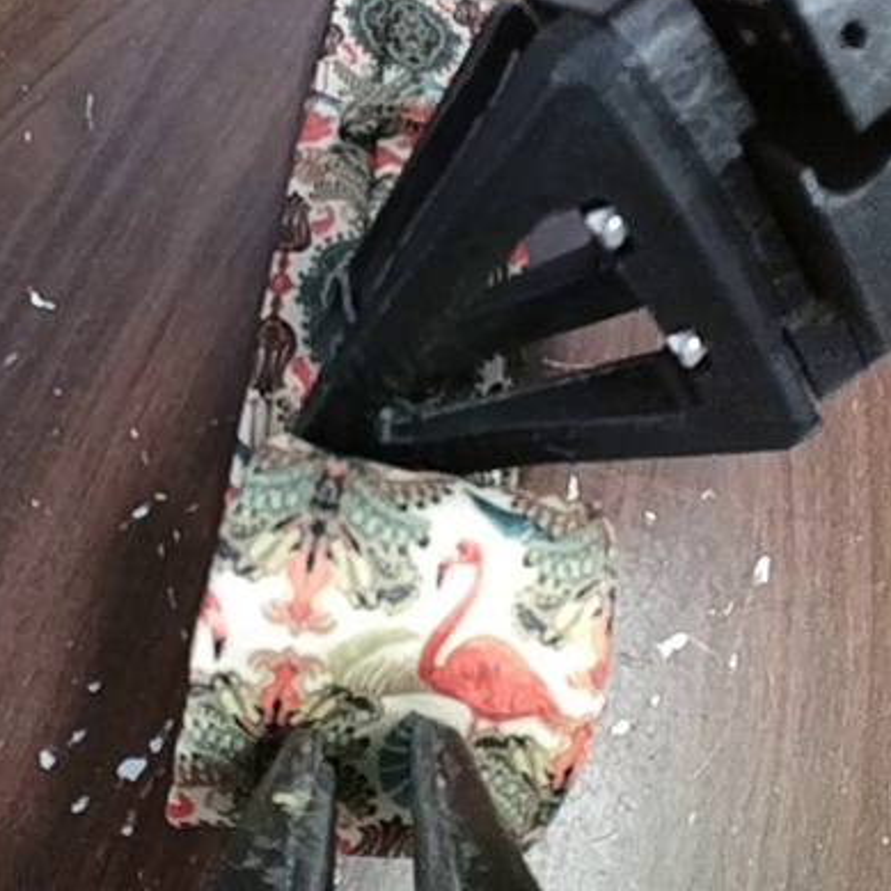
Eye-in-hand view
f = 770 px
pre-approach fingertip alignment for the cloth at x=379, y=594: Right 0.0 cm; up 2.5 cm
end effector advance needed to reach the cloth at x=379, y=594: 0.6 cm
